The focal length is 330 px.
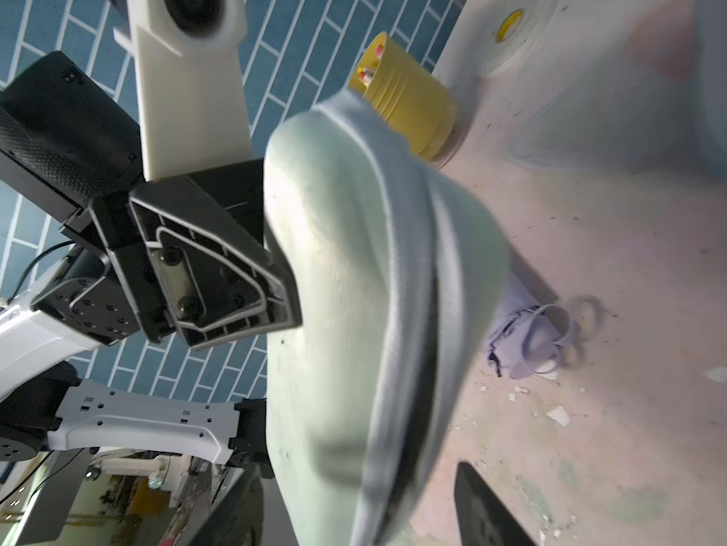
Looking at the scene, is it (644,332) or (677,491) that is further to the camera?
(644,332)

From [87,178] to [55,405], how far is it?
340 mm

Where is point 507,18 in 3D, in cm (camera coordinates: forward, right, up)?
(49.6, 20.2, 33.6)

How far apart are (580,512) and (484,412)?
0.318ft

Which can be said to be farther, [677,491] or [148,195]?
[677,491]

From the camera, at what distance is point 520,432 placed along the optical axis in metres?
0.280

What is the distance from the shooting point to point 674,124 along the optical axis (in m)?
0.268

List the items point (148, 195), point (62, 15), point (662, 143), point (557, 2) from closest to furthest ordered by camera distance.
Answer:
1. point (148, 195)
2. point (662, 143)
3. point (557, 2)
4. point (62, 15)

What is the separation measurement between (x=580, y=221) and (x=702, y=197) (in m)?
0.076

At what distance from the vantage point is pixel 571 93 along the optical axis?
0.358m

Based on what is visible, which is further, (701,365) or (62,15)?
(62,15)

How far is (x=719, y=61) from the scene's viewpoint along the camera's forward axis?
25.9 cm

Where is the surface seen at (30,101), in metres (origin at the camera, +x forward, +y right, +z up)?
(0.156, -0.161, 0.077)

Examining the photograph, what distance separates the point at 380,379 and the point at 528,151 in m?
0.380

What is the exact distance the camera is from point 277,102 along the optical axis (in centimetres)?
61.5

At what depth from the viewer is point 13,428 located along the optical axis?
0.332 m

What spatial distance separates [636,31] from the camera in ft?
1.059

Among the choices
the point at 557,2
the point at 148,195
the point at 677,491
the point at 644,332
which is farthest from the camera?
the point at 557,2

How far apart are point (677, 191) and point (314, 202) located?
0.295 metres

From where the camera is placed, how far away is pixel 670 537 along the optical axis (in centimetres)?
19.1

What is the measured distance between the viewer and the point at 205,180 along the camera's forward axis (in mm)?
137

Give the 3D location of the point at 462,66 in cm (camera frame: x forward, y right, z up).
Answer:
(56.0, 15.9, 31.1)

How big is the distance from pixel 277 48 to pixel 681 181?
0.590m
